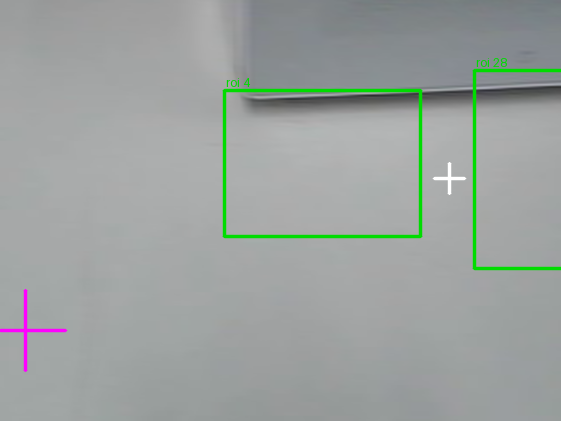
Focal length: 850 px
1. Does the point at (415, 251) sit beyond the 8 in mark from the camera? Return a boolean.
True
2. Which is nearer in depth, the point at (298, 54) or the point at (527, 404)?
The point at (527, 404)
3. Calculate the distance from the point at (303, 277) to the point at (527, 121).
Roughly 7.9 in
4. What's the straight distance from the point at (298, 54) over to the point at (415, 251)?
Roughly 5.5 in
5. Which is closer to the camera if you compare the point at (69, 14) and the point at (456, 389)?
The point at (456, 389)
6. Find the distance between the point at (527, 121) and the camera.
Roughly 22.2 in
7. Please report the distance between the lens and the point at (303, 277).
Roughly 18.6 in
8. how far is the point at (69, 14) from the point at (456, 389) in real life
Roughly 15.5 in
